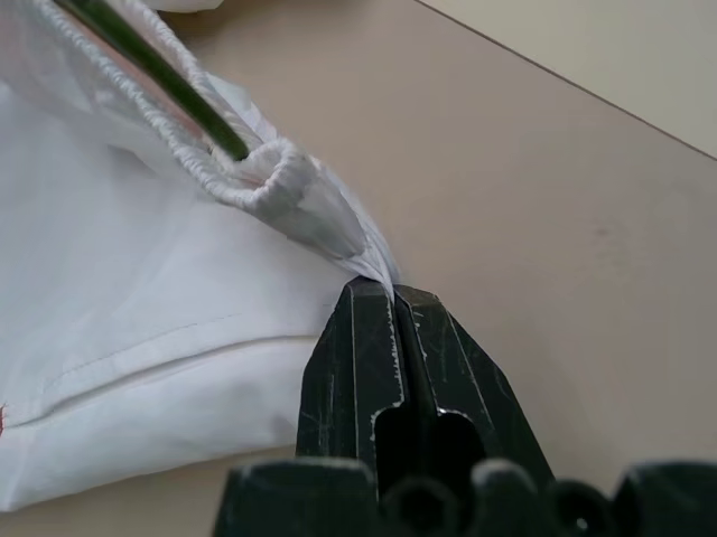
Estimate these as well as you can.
How far is the surface at (258,479) from where the picture was taken? Measure in inches. Round it. Answer: about 2 inches
Depth of the surface at (203,408) from the viewer? Measure in inches. Round it. Answer: about 4 inches
Can you see whether the surface at (381,330) or the surface at (132,467) is farther from the camera? Answer: the surface at (132,467)
Give me the depth of the surface at (85,366). Measure in inches. Round it. Answer: about 5 inches
When you look at this picture and think about how far things are from the camera, which would you say is nearer, the surface at (331,252) or the surface at (43,420)? Answer: the surface at (331,252)
